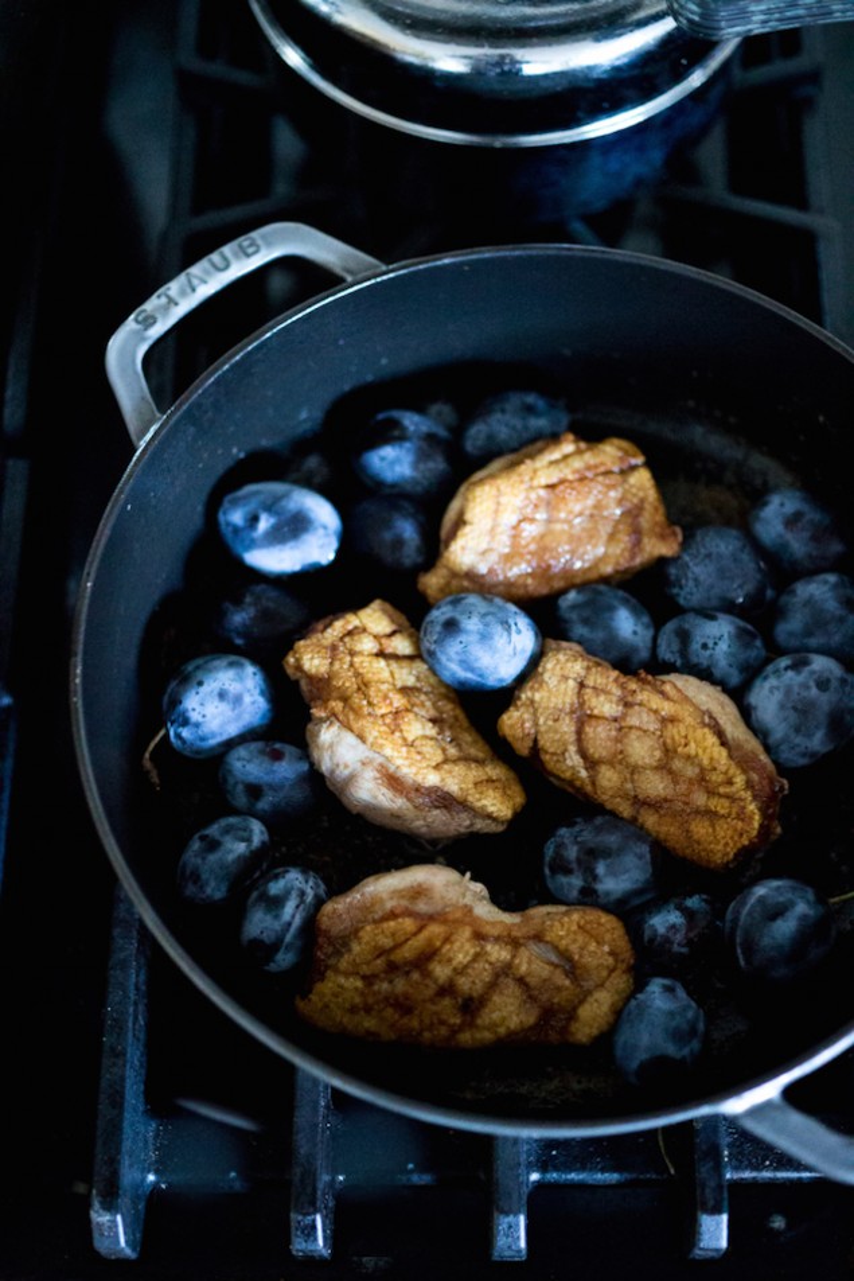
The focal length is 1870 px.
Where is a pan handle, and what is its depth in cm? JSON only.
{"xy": [205, 289], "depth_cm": 67.0}
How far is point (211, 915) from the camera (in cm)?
65.2
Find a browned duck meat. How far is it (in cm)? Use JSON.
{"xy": [461, 965], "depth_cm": 63.3}
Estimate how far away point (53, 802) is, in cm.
74.0
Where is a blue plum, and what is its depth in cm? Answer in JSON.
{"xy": [280, 528], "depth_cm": 69.5}
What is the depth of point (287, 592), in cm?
70.6
